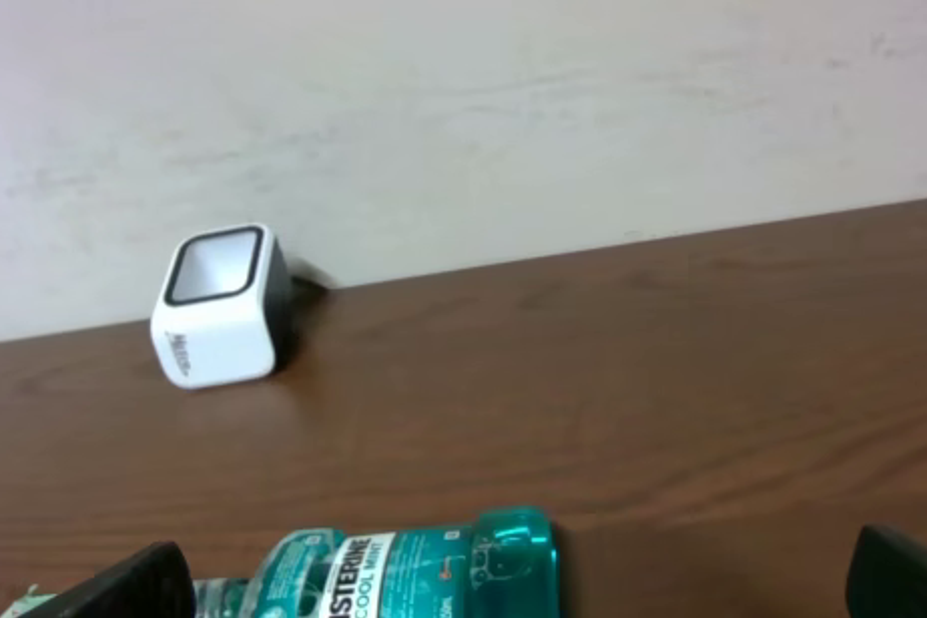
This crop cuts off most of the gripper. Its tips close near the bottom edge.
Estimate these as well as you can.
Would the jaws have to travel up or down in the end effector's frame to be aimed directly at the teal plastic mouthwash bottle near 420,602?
Go down.
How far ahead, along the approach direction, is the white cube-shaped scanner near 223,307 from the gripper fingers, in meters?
0.369 meters ahead.
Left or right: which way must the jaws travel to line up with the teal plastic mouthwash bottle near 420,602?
The teal plastic mouthwash bottle near 420,602? left.
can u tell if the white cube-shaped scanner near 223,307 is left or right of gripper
Looks like left.
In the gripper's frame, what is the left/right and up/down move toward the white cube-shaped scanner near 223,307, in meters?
You'd move 0.207 meters left and 0.091 meters down.
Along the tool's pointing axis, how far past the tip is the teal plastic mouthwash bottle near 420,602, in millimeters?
117 millimeters in the pointing direction.
